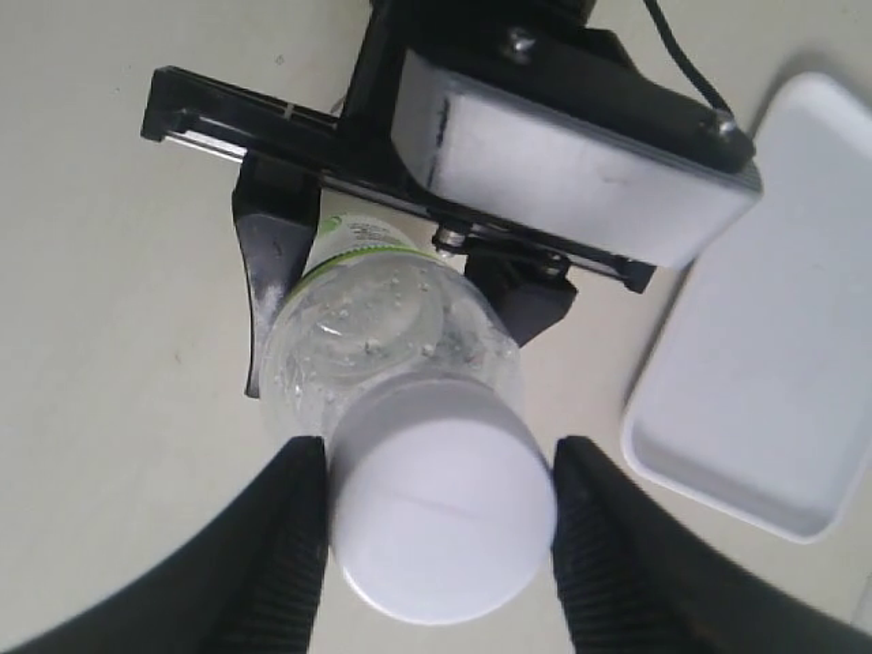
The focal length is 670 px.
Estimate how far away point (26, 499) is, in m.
0.301
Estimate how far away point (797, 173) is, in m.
0.417
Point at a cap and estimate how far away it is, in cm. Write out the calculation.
Pixel: (443, 518)
Endpoints: (440, 376), (445, 623)
Apparent span = sqrt((445 - 440)^2 + (623 - 376)^2) = 247 px
True span ≈ 4.0 cm
Distance = focal length * true span / apparent span = 670 * 4.0 / 247 = 10.9 cm
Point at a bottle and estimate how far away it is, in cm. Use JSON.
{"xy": [391, 360], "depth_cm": 14.5}
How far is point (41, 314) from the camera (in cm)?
29.3
